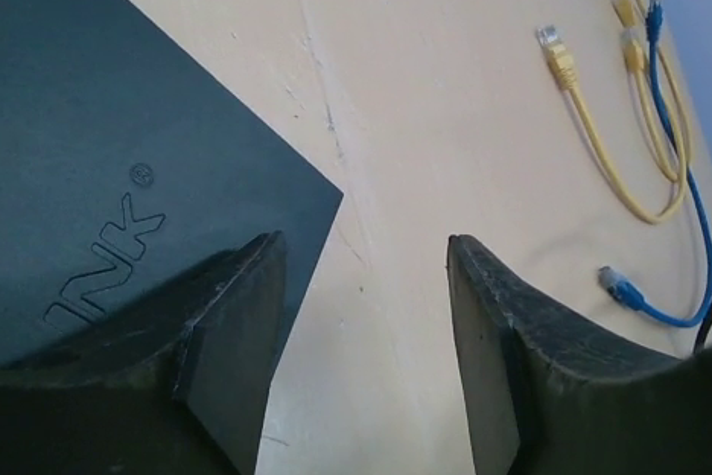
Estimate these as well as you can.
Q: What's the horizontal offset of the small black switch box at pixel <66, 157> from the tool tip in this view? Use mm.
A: 59 mm left.
